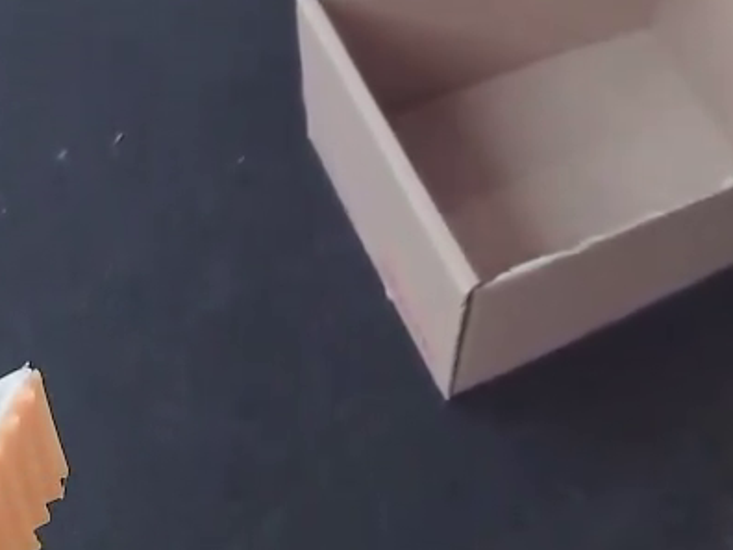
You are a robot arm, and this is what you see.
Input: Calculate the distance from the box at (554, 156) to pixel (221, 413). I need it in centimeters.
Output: 17.2 centimetres
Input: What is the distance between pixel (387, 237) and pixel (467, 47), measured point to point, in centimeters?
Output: 9.8 centimetres
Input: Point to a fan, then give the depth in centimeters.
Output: This image doesn't seem to have a fan in it.
